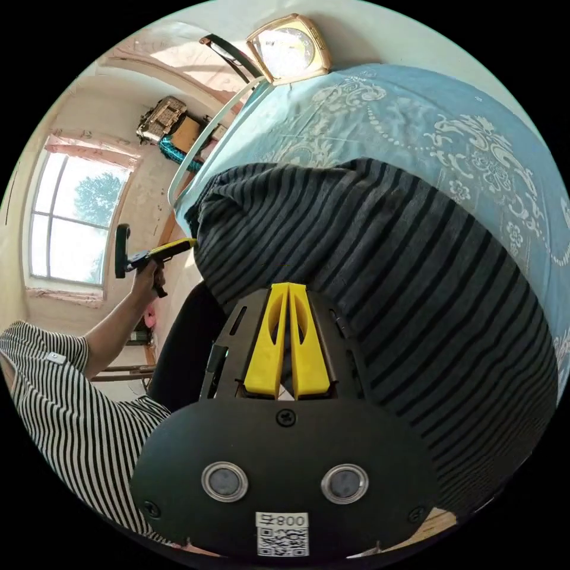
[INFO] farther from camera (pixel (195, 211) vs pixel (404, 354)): Pixel (195, 211).
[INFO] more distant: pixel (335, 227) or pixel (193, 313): Pixel (193, 313).
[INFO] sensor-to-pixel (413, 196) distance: 13 cm.
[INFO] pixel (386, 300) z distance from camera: 15 cm.
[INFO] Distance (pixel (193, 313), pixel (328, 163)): 37 cm.
